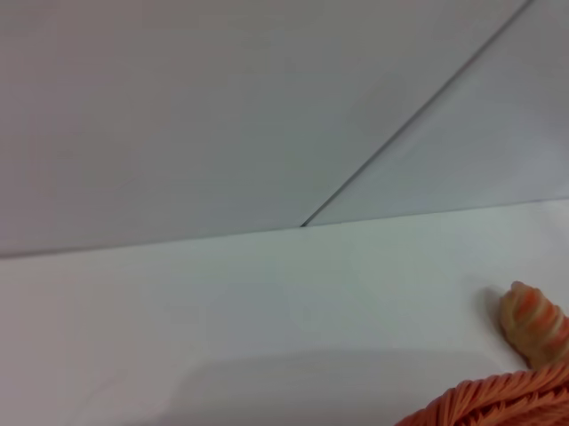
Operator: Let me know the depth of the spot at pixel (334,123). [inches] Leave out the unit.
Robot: 12.1
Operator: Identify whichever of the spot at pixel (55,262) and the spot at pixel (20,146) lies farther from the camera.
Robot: spot at pixel (55,262)
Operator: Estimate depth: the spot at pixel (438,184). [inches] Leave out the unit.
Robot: 18.5
